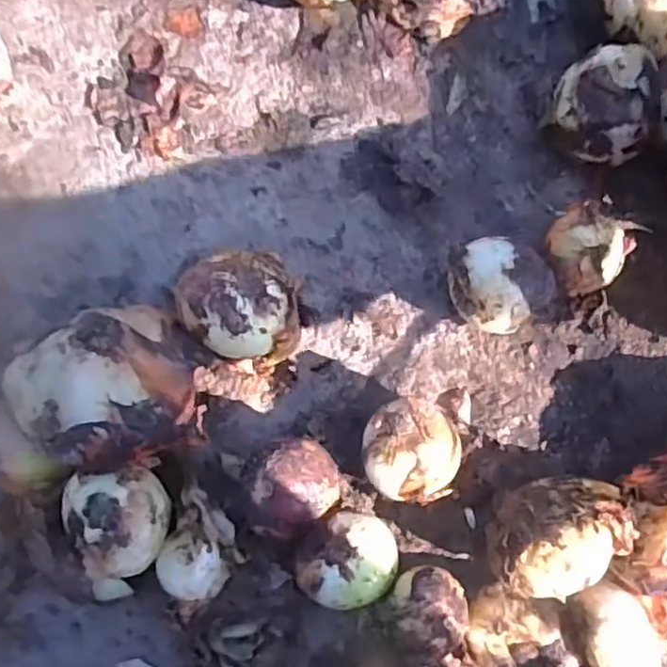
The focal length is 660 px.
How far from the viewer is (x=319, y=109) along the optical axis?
495 mm

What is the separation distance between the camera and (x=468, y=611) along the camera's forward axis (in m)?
0.370

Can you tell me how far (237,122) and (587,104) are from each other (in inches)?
9.12

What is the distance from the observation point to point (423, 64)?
0.495m

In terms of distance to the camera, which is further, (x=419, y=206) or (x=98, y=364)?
(x=419, y=206)

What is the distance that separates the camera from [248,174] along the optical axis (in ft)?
1.593

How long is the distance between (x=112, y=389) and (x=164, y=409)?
0.093 feet

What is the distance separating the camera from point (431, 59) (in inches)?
19.51

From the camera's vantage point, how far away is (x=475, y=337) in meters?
0.444

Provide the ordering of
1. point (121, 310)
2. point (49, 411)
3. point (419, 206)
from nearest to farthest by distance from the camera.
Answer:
1. point (49, 411)
2. point (121, 310)
3. point (419, 206)

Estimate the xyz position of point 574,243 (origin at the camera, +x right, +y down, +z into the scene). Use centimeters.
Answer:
(14.8, -5.4, 40.0)

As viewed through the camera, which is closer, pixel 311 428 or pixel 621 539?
pixel 621 539

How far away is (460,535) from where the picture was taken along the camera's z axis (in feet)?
1.345

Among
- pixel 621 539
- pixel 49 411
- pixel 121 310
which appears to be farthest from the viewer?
pixel 121 310

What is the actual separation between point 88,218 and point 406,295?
0.702ft

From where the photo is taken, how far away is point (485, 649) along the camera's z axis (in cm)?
36.6

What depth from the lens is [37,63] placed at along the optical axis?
0.522m

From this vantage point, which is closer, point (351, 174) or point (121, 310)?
point (121, 310)

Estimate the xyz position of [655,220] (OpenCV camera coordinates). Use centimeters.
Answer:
(22.3, -7.8, 44.5)

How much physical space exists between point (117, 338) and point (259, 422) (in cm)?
9.7

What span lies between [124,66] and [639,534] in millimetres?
453

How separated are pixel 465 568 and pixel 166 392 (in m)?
0.215

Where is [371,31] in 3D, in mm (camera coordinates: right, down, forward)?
(32, -203, 502)
